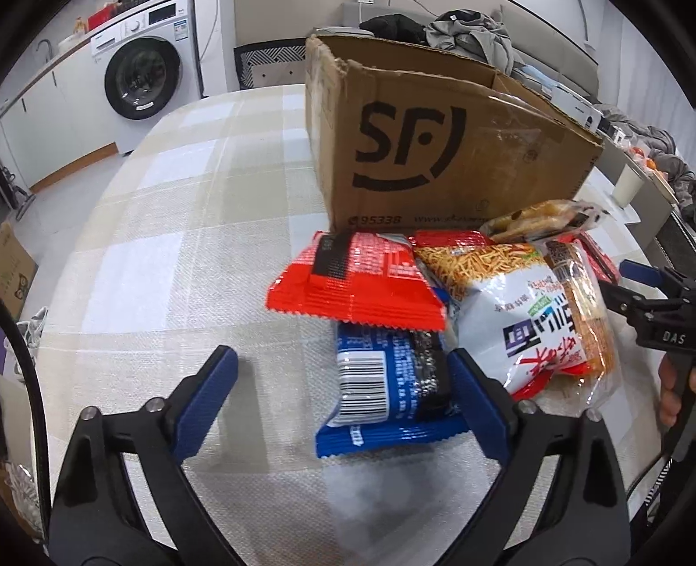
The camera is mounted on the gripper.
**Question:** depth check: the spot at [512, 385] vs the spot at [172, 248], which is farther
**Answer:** The more distant is the spot at [172, 248].

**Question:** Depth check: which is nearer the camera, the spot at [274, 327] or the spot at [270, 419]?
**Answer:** Looks like the spot at [270, 419].

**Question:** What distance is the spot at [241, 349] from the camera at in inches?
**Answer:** The depth is 6.0 inches.

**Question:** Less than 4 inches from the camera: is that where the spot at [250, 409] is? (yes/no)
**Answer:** no

